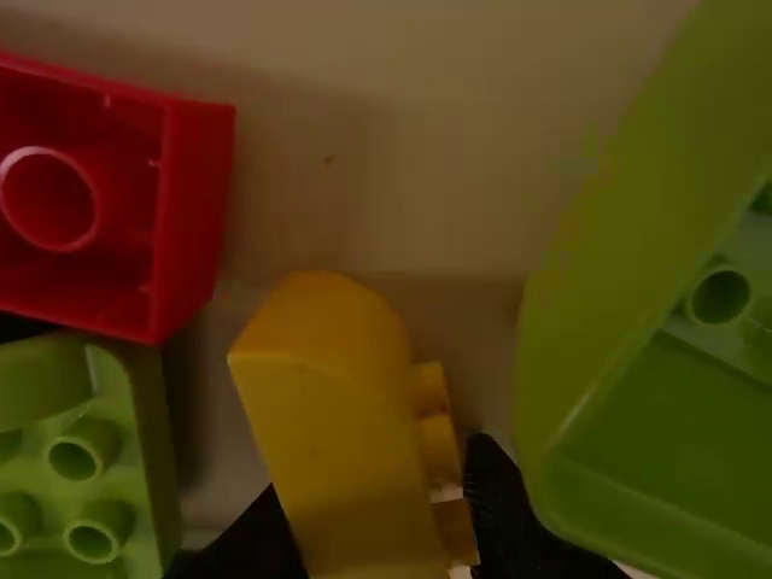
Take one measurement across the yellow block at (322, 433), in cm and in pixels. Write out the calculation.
Real span ≈ 2.2 cm
Edges: (259, 444), (415, 418)
Span in the image = √((415 − 259)² + (444 − 418)²) = 158 px
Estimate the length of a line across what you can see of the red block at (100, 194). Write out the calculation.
Real span ≈ 3.2 cm
Edges: (72, 326), (125, 85)
Span in the image = √((125 − 72)² + (326 − 85)²) = 247 px
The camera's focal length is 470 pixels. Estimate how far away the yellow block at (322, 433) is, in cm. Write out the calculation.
Depth = focal length × real span / span in the image = 470 × 2.2 / 158 = 6.5 cm
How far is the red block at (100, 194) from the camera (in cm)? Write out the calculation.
Depth = focal length × real span / span in the image = 470 × 3.2 / 247 = 6.1 cm
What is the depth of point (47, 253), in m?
0.070
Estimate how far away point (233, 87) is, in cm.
7.4
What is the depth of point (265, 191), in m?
0.079
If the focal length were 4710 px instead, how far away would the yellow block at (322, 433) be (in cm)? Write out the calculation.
Depth = focal length × real span / span in the image = 4710 × 2.2 / 158 = 65.6 cm
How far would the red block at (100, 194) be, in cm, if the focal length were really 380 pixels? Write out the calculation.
Depth = focal length × real span / span in the image = 380 × 3.2 / 247 = 4.9 cm
